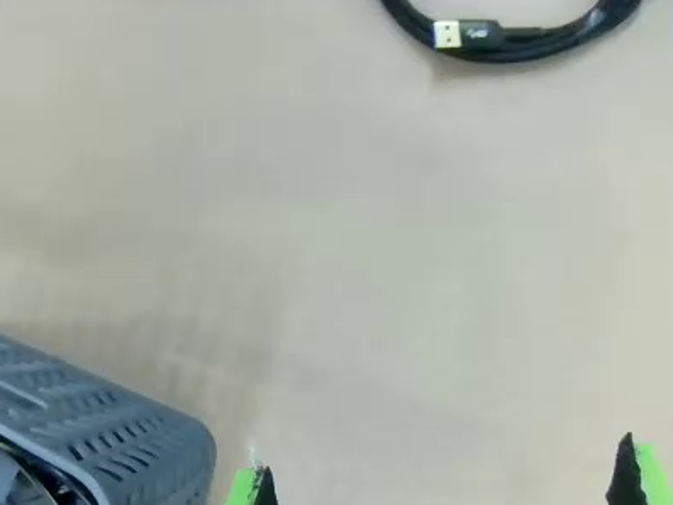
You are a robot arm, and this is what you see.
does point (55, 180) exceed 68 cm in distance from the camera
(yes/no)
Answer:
no
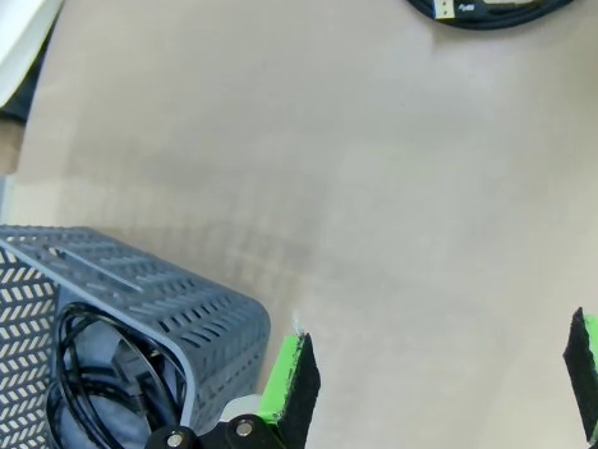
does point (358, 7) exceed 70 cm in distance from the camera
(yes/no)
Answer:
no
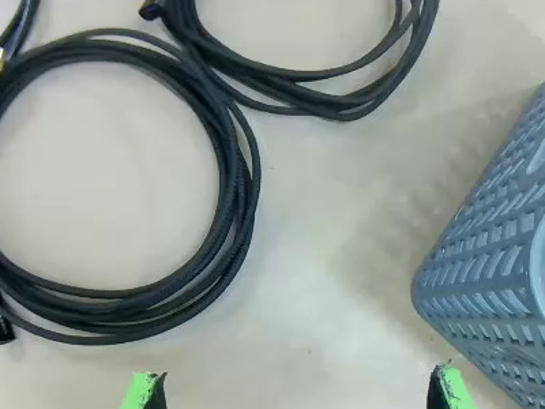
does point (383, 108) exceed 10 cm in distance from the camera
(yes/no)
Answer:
yes
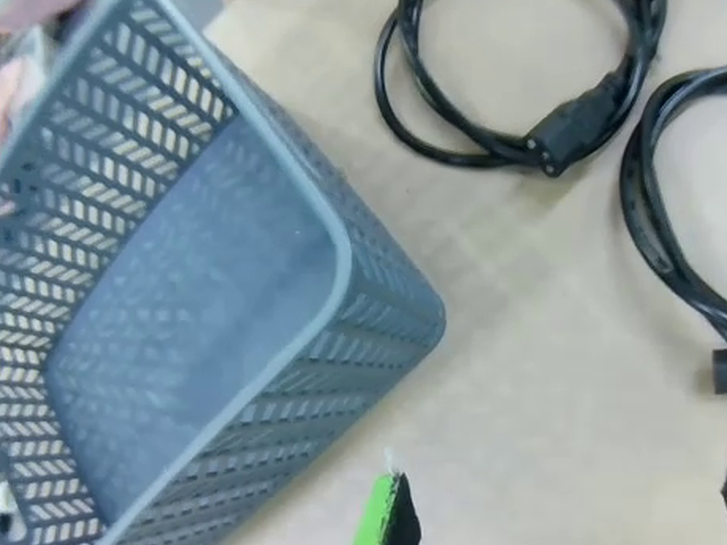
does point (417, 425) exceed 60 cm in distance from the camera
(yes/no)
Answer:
no
